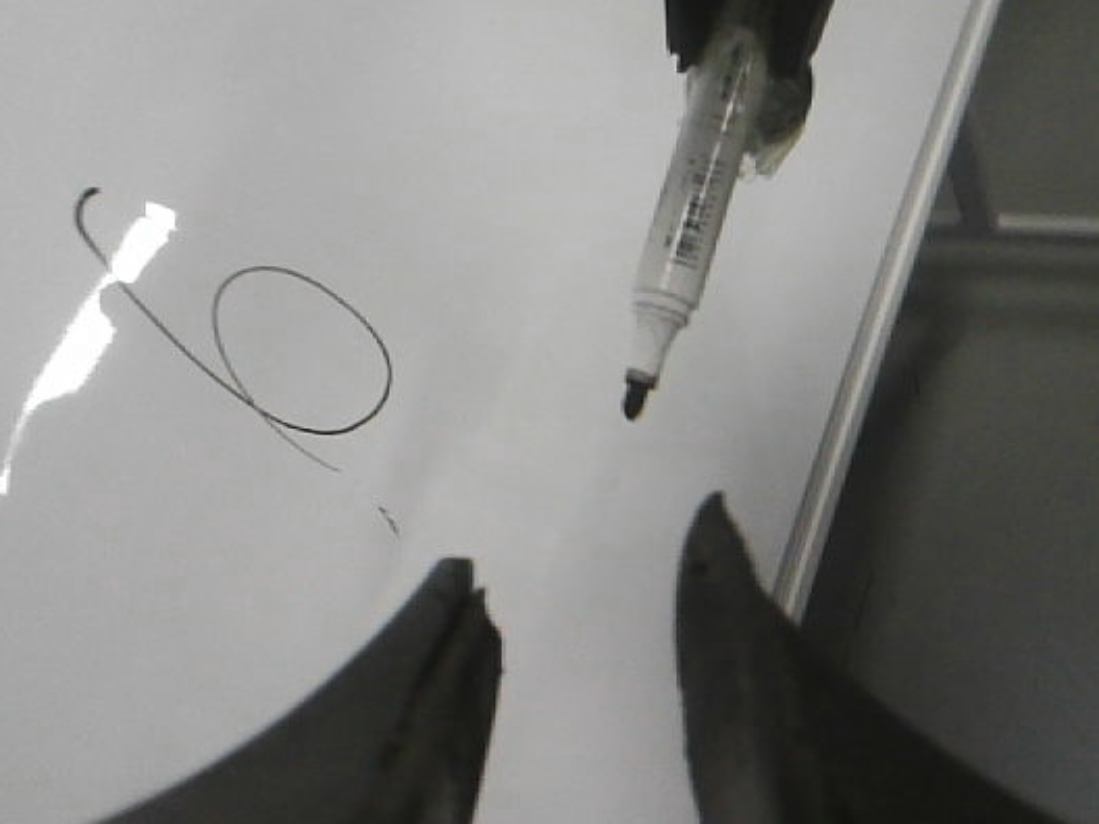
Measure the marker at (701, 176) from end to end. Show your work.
Physical size: about 8.2 cm
Opposite edges: (644, 401), (741, 24)
Size in pixels = sqrt((741 - 644)^2 + (401 - 24)^2) = 389 px
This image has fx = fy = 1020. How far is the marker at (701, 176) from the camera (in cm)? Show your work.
Depth = focal length * physical size / size in pixels = 1020 * 8.2 / 389 = 21.5 cm
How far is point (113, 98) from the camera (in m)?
0.344
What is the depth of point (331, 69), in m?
0.379
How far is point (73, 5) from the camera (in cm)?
34.2
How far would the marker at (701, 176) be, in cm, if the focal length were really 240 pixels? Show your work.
Depth = focal length * physical size / size in pixels = 240 * 8.2 / 389 = 5.1 cm
